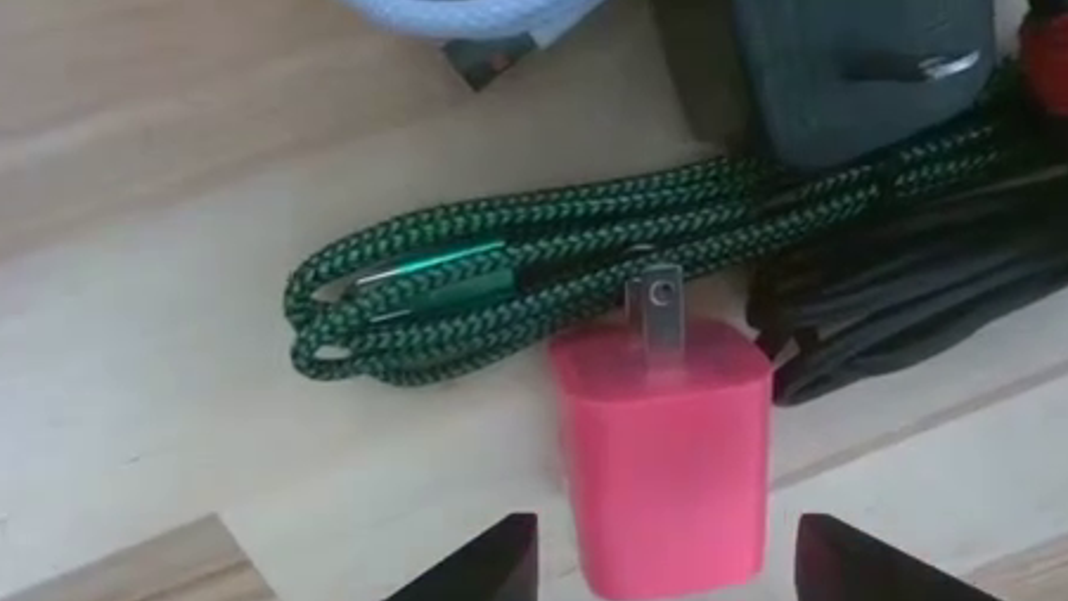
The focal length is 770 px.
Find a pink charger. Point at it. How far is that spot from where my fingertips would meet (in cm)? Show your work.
Where the fingertips would meet: pixel (671, 543), depth ≈ 10.9 cm
Pink charger: pixel (666, 379), depth ≈ 11.8 cm
Ahead = object depth - fingertip depth = 11.8 - 10.9 = 0.9 cm
Right of the fingertips ≈ 0.0 cm
Down from the fingertips ≈ -2.3 cm
Straight-line distance = √(ahead² + right² + down²) = √(0.9² + 0.0² + (-2.3)²) = 2.5 cm
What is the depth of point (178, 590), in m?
0.152
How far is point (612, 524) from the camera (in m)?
0.123
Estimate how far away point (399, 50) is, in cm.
11.8
